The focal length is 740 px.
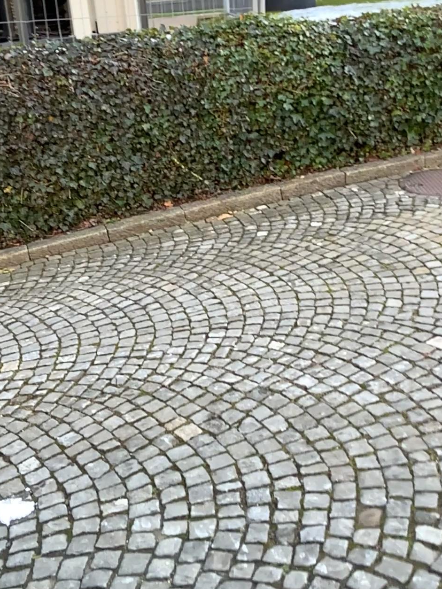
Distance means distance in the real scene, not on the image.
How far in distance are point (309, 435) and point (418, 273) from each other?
180 centimetres

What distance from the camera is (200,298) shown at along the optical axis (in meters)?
4.55

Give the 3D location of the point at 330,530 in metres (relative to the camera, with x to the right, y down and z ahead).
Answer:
(0.36, 0.77, 2.50)

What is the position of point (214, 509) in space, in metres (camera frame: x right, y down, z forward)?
(-0.02, 0.75, 2.69)

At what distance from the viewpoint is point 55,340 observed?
4277 mm

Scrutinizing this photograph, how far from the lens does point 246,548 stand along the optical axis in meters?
2.48

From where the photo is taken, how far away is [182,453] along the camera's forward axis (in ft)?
10.1

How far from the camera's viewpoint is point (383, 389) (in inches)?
131

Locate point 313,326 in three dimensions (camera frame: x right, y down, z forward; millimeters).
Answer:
(493, 170, 4013)

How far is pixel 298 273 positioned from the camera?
4691 mm

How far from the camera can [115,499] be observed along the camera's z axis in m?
2.84

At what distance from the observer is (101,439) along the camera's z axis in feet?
10.7

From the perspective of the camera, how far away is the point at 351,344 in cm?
378
